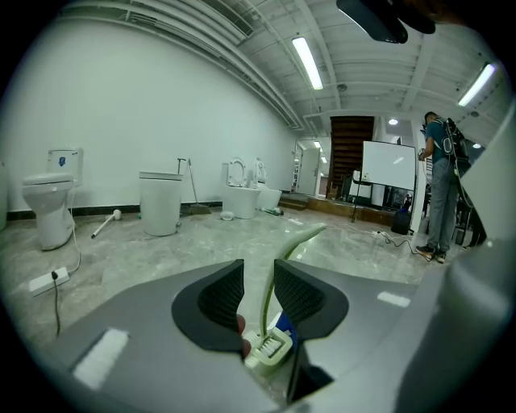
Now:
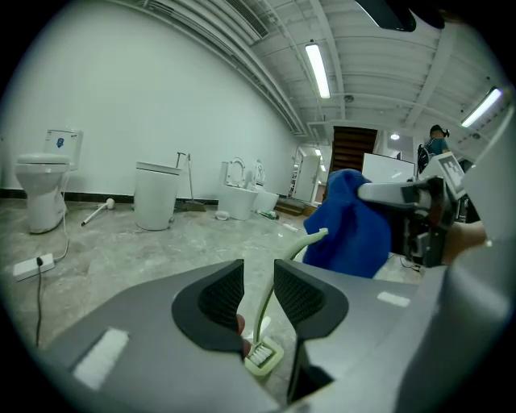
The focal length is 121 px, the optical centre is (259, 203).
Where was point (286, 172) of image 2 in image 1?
[287, 167]
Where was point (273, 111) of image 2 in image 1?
[268, 108]
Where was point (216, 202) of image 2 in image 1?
[220, 203]
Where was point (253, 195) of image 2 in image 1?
[256, 193]
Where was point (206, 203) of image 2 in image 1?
[211, 205]
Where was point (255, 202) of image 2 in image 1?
[259, 199]
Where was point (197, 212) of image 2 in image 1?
[202, 215]
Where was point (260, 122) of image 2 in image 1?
[256, 120]
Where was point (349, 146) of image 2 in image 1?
[348, 135]
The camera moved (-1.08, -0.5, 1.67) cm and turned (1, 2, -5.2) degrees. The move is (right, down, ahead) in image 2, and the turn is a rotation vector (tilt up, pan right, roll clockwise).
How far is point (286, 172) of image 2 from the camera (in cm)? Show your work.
Same point in image 1: (287, 167)
Lens distortion: small
Corrected for the turn = (287, 167) rotated by (-1, -2, 5.2) degrees = (285, 172)
Parallax in x = 285 − 286 = -1 px, too small to triangulate
Depth ≈ 351.1 cm
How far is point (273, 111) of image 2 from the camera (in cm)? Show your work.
Same point in image 1: (268, 108)
Lens distortion: too large to triangulate
Depth ≈ 235.7 cm
